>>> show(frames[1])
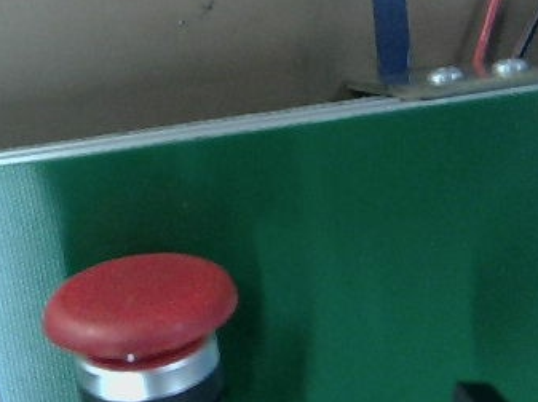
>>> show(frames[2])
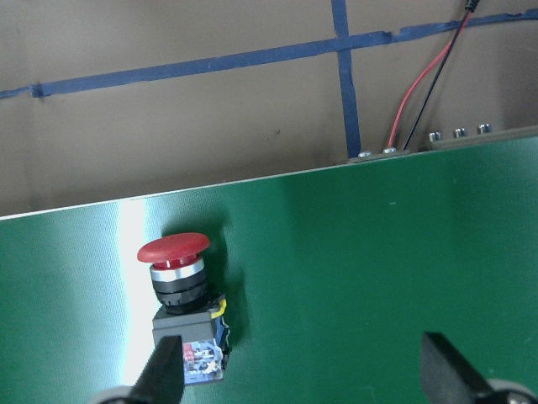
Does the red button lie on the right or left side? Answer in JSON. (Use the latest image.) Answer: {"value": "left"}
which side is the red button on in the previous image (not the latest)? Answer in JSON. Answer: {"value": "left"}
